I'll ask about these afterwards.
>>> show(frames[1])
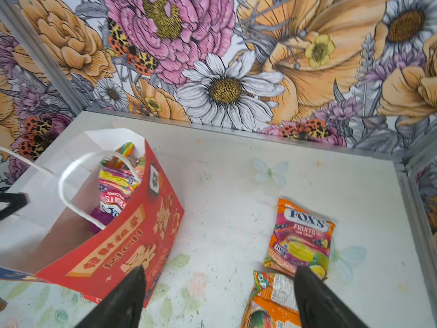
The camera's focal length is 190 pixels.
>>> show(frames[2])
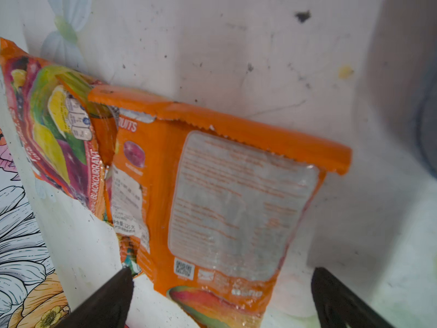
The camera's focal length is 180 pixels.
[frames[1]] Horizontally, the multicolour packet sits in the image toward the right.
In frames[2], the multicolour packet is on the left.
